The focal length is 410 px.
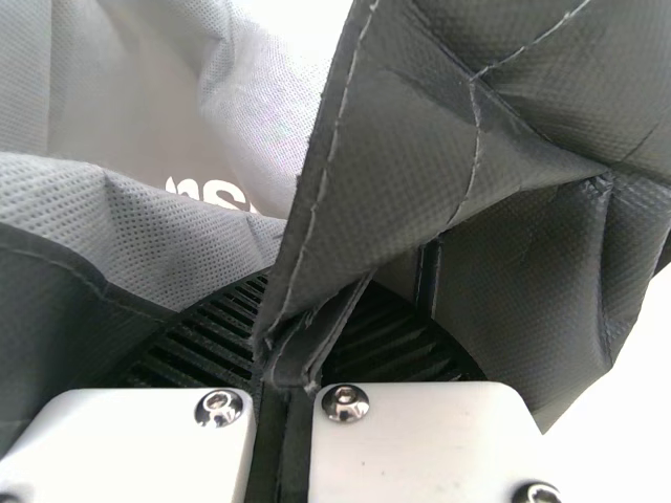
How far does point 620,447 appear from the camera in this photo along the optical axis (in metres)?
0.329

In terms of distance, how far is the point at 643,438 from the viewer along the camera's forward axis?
0.324 m

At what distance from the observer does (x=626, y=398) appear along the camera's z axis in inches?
12.40

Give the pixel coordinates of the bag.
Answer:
(419,137)

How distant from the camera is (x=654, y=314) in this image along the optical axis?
10.41 inches

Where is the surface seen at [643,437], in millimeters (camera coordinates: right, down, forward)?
(243, 148, 323)

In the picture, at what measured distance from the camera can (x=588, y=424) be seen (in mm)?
340

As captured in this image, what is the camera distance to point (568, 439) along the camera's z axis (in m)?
0.331

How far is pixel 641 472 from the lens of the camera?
320 mm

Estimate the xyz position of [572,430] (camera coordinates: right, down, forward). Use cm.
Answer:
(19.5, 14.8, 33.7)

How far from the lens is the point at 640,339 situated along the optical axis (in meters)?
0.280
